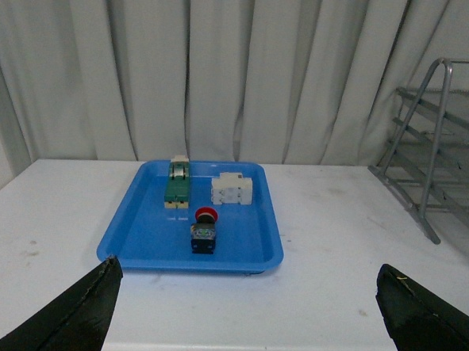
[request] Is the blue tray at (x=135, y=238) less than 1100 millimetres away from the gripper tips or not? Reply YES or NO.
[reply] YES.
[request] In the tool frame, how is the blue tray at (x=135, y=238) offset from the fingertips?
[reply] 137 millimetres left, 248 millimetres down, 332 millimetres forward.
